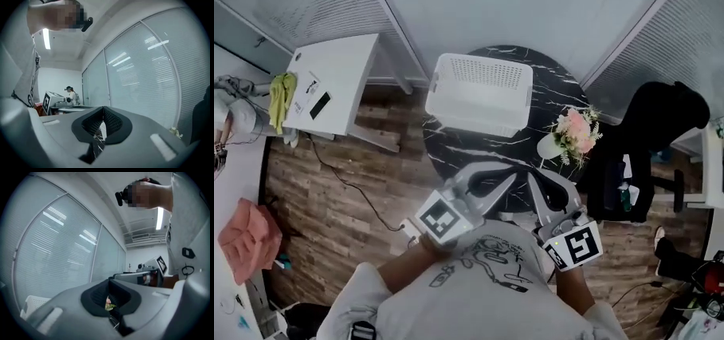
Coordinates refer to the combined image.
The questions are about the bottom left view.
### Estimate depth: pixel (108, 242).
Looks like 59.7 inches.

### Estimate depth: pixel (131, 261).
Looks like 105.7 inches.

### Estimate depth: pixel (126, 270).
Looks like 105.9 inches.

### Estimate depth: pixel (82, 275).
Looks like 31.5 inches.

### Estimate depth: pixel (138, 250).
Looks like 102.7 inches.

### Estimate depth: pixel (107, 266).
Looks like 54.2 inches.

